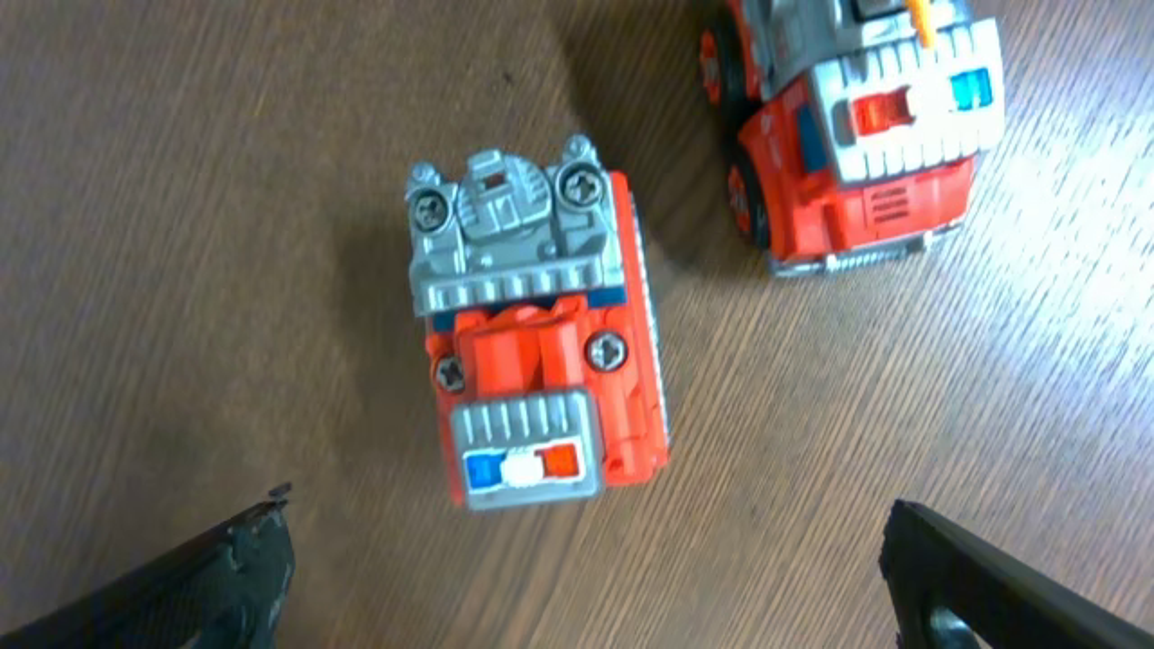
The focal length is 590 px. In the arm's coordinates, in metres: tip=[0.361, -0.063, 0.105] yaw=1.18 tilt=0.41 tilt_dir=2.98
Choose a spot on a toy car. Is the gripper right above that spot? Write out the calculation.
Toy car: at (527, 269)
Going straight down, the gripper lands at: (587, 476)
Error right in the image ≈ -0.016 m
Error up in the image ≈ 0.046 m
Image right, in the arm's axes = (cos(yaw), sin(yaw)) = (cos(1.18), sin(1.18)) = (0.381, 0.925)
Image up, in the arm's axes = (-sin(yaw), cos(yaw)) = (-0.925, 0.381)
Move = error right × image right + error up × image up = -0.016 × (0.381, 0.925) + 0.046 × (-0.925, 0.381) = (-0.049, 0.003) m
New position = tip + move = (0.361, -0.063) + (-0.049, 0.003) = (0.312, -0.060) m
Distance to move = √((-0.049)² + 0.003²) = 0.049 m
Lined up (within 0.02 m)? 0.049 ≥ 0.02, so no
